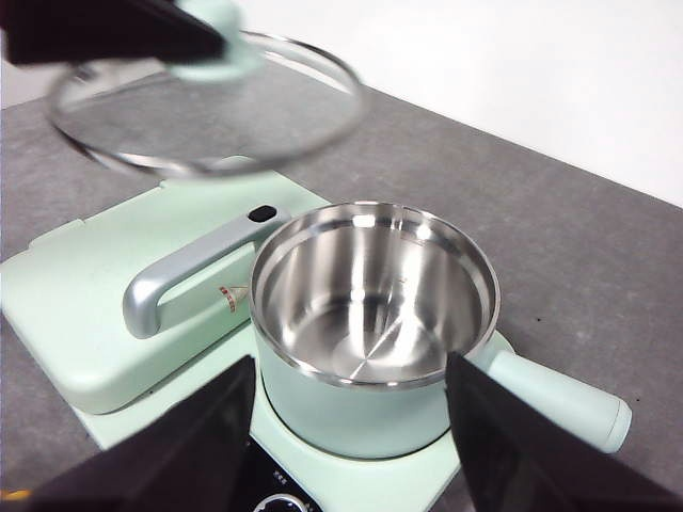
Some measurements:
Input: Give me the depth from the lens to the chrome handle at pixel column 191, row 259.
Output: ~33.3 cm
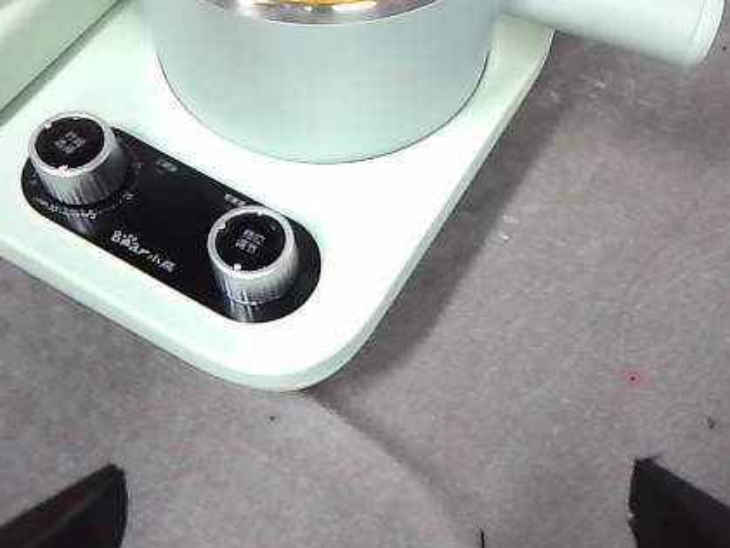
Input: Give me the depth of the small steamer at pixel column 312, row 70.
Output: ~29.0 cm
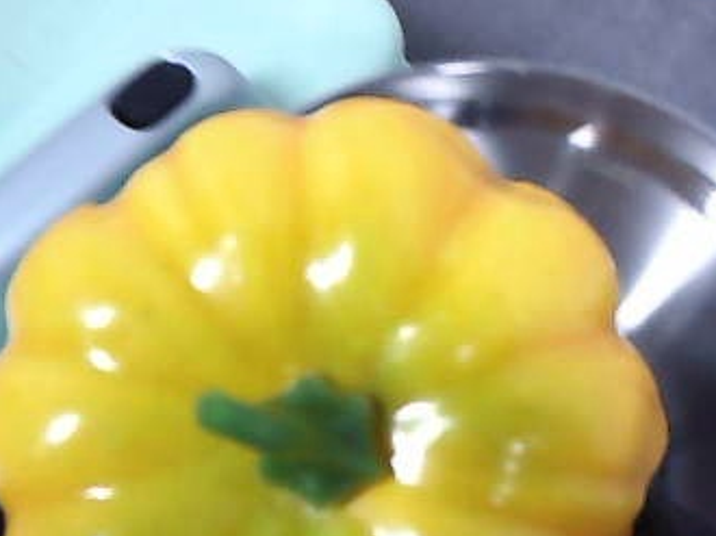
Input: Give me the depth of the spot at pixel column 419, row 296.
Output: ~10.5 cm
